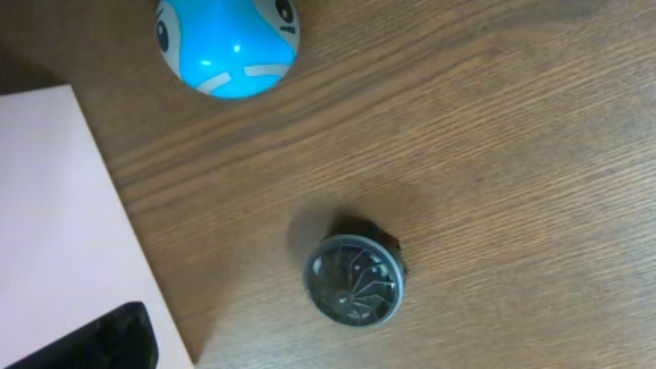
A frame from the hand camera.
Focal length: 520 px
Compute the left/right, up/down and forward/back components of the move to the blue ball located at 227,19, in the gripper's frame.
0.070 m to the left, then 0.031 m up, then 0.134 m forward

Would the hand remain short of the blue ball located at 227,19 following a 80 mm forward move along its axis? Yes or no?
Yes

